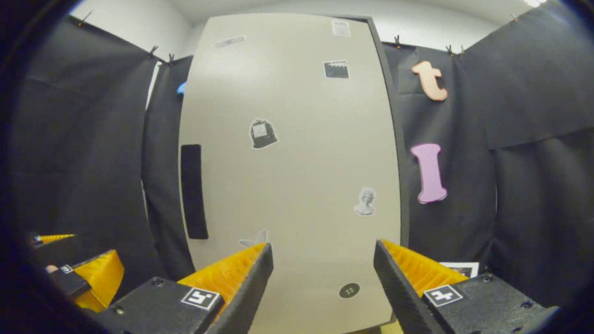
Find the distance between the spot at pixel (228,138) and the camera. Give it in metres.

Looking through the camera, the spot at pixel (228,138) is about 0.270 metres away.

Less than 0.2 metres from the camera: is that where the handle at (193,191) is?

No.

